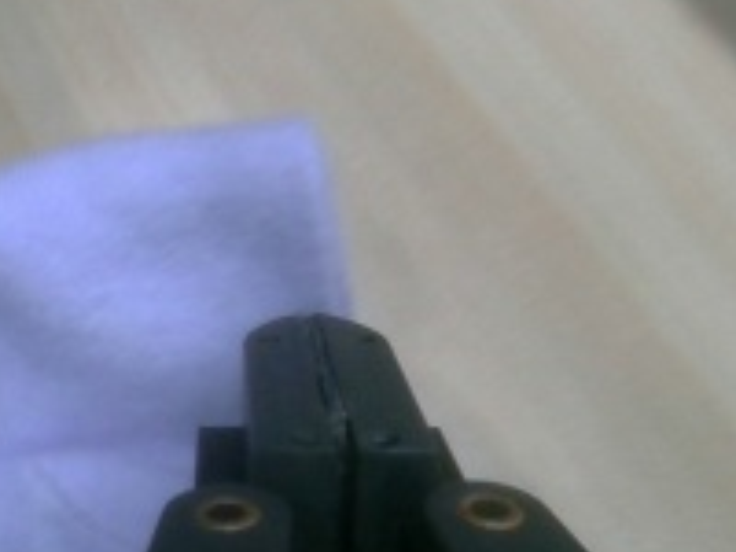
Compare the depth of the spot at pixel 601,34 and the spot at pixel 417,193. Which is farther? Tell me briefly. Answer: the spot at pixel 601,34
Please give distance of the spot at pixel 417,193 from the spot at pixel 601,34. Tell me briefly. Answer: 6 centimeters or so.
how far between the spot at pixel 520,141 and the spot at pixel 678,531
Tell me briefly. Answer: About 8 centimeters, straight-line.
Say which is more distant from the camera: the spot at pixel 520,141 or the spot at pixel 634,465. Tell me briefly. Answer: The spot at pixel 520,141 sits farther back.
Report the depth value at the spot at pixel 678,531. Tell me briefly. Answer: Roughly 14 centimeters.
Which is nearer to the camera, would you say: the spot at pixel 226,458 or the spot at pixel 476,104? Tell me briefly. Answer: The closer one is the spot at pixel 226,458.
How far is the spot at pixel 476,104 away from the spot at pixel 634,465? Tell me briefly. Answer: I get 7 centimeters.
